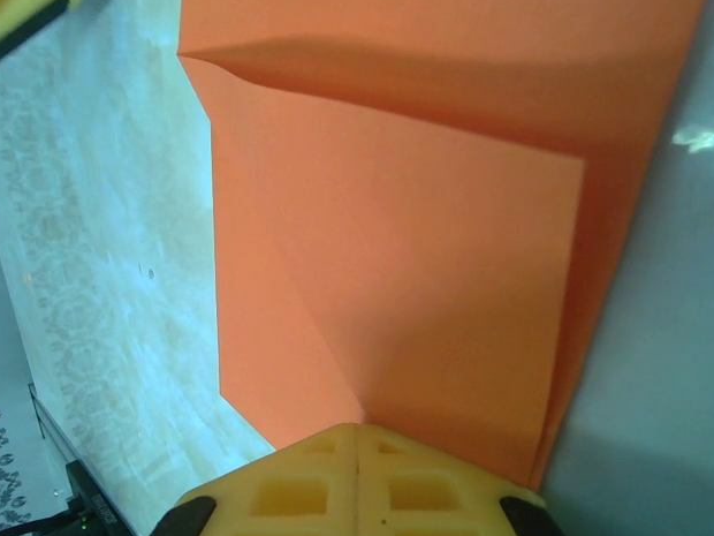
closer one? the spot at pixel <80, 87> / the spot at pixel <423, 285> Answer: The spot at pixel <423, 285>
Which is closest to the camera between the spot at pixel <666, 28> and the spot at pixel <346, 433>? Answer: The spot at pixel <666, 28>
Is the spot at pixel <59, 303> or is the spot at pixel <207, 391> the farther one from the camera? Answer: The spot at pixel <59, 303>
